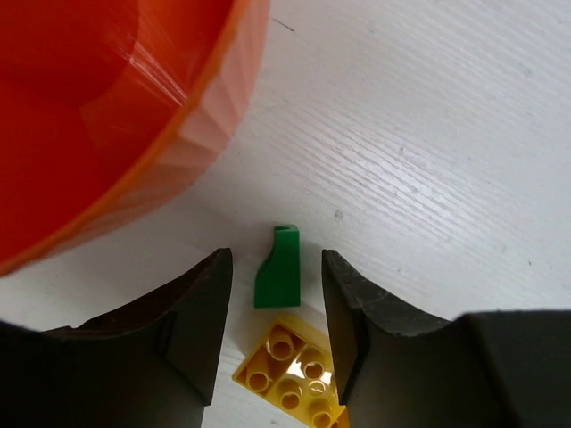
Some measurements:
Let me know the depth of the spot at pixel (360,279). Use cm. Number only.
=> 10.5
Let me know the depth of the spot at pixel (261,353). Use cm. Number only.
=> 14.0
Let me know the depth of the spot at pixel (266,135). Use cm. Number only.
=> 14.7
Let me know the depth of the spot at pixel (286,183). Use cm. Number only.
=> 15.0
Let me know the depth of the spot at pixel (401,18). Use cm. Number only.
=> 14.5
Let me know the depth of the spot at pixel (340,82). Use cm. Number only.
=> 14.6
